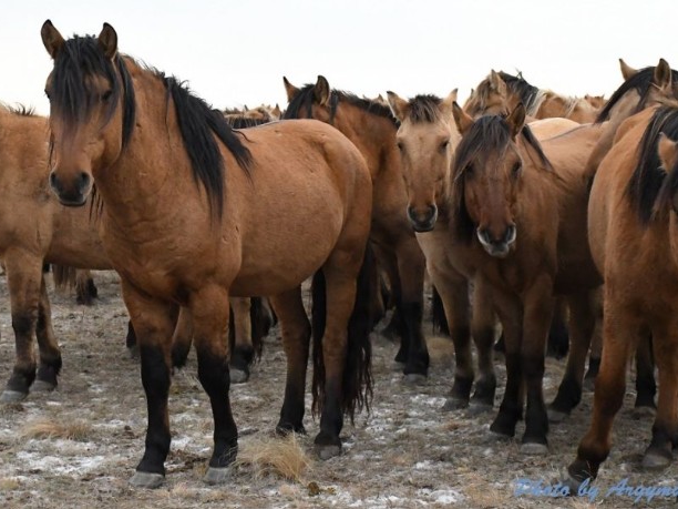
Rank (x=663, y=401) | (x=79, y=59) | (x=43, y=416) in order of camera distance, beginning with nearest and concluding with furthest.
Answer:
(x=79, y=59) < (x=663, y=401) < (x=43, y=416)

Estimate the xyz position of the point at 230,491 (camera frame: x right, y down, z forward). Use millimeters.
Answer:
(-584, 1282, 10841)

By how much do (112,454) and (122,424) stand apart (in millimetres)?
1505

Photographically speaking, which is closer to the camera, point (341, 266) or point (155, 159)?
point (155, 159)

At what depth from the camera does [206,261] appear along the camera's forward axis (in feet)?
35.0

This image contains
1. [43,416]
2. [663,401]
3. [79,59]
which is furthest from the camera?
[43,416]

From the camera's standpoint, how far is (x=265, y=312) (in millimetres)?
19287

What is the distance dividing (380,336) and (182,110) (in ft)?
31.0

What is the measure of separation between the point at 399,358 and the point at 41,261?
382cm

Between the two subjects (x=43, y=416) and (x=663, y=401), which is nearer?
(x=663, y=401)

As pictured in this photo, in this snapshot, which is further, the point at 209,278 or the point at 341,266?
the point at 341,266

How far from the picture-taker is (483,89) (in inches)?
861

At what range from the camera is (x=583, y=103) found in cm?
2644

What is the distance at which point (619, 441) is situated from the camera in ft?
42.0

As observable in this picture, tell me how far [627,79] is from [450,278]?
2483mm

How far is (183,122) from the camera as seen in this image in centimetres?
1100

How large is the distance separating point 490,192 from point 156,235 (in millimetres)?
2509

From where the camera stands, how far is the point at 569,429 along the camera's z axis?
13676mm

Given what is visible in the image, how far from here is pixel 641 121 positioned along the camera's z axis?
12.3 meters

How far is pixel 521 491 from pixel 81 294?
42.9ft

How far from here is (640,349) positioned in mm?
14101

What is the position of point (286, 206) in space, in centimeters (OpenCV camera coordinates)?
(-31, -29, 1199)

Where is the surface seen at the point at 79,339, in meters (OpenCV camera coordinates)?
(-2.58, 0.85, 19.93)
